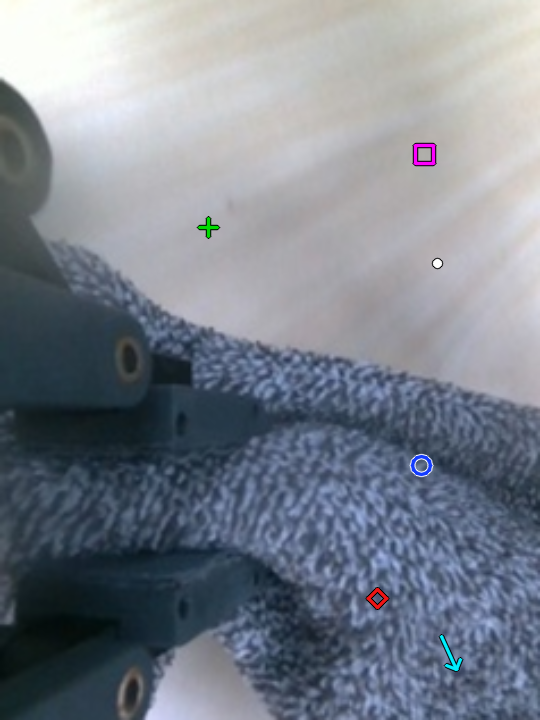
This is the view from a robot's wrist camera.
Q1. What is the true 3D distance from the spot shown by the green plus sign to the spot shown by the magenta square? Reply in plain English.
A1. Taking depth into account, the spot shown by the green plus sign and the spot shown by the magenta square are 0.10 m apart.

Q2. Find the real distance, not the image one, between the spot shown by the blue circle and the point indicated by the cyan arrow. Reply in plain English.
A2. From the spot shown by the blue circle to the point indicated by the cyan arrow it is 0.03 m.

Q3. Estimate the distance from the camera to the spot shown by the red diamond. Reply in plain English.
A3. The distance between the lens and the spot shown by the red diamond is 0.09 m.

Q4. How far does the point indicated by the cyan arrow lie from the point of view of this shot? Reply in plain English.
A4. The image puts the point indicated by the cyan arrow at a depth of 0.09 m.

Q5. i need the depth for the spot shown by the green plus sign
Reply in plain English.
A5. The spot shown by the green plus sign lies at roughly 0.18 m from the camera.

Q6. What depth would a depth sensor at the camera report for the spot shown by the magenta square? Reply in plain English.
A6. The z-distance from the camera to the spot shown by the magenta square is 0.23 m.

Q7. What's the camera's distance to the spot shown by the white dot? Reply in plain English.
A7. Along the camera's viewing axis, the spot shown by the white dot is 0.22 m out.

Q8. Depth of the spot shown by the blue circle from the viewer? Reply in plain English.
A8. From the viewpoint of this photo, the spot shown by the blue circle is 0.10 m away.

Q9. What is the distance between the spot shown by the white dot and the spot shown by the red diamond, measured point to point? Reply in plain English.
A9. As the crow flies, the spot shown by the white dot to the spot shown by the red diamond is 0.15 m.

